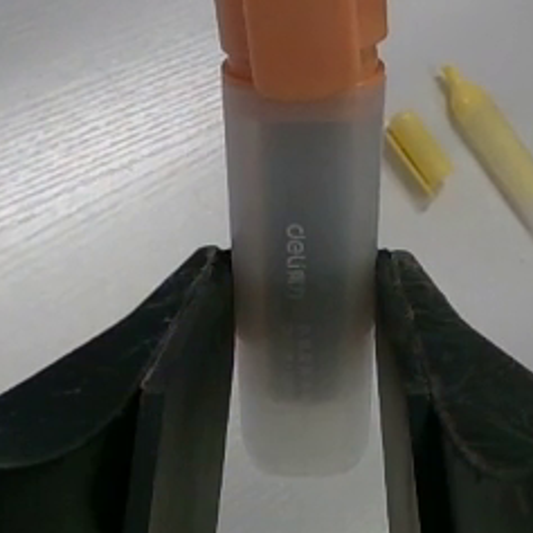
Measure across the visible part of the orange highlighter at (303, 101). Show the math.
Physical size ~ 2.3 cm
Edge pixels: (225, 108), (382, 94)
Apparent size = sqrt((382 - 225)**2 + (108 - 94)**2) = 158 px
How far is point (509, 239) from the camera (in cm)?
45.4
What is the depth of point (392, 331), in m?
0.111
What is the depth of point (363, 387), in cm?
15.0
